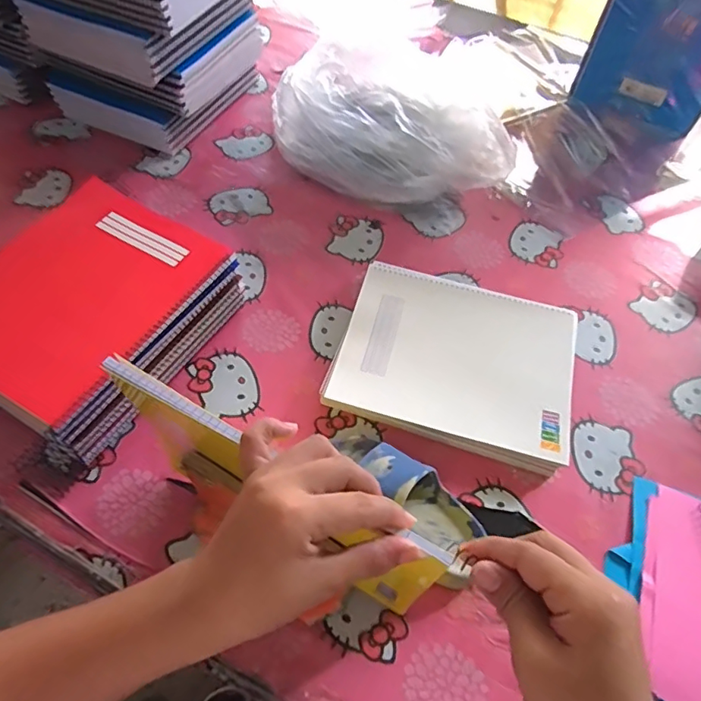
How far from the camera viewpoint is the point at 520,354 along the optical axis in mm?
590

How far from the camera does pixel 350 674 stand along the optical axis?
1.415ft

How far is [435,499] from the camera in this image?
19.98 inches

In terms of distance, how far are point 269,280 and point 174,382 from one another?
0.174 meters

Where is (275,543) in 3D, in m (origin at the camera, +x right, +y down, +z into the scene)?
(-0.037, 0.094, 0.257)

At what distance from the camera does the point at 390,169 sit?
0.695 metres

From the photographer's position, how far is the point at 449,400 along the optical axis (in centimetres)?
55.5

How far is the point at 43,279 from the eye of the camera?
52.9 centimetres

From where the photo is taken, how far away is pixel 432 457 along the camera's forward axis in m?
0.545

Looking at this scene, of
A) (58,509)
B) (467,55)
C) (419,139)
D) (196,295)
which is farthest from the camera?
(467,55)

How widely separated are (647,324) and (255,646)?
0.575 meters

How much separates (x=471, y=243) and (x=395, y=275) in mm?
147

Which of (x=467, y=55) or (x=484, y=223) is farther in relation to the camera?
(x=467, y=55)

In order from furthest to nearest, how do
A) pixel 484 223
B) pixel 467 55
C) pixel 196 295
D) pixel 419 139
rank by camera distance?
1. pixel 467 55
2. pixel 484 223
3. pixel 419 139
4. pixel 196 295

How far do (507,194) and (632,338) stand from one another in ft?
0.924

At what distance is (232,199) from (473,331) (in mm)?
385

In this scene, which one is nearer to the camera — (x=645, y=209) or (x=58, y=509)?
(x=58, y=509)

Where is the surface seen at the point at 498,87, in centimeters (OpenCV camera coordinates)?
(27.7, -49.1, 98.7)

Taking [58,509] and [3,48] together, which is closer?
[58,509]

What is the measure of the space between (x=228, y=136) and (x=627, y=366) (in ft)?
2.145

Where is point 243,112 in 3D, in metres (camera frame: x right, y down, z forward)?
(-0.173, -0.385, 0.856)

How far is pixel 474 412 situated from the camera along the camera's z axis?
1.801 ft

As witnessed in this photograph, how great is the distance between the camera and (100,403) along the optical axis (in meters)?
0.485
